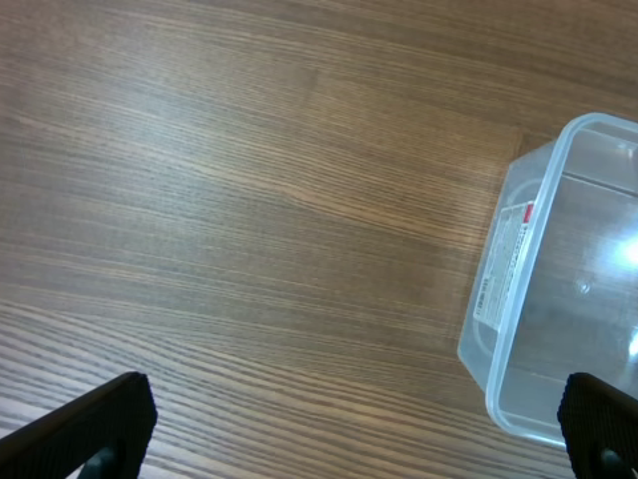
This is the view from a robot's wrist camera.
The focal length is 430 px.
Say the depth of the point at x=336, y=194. I'd estimate 32.6 cm.
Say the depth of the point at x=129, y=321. I'd estimate 33.3 cm.
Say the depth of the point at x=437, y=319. I'd estimate 32.6 cm.
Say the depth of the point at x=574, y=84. I'd estimate 31.9 cm.
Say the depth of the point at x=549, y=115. I'd estimate 32.0 cm.
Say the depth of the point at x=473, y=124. I'd estimate 32.2 cm.
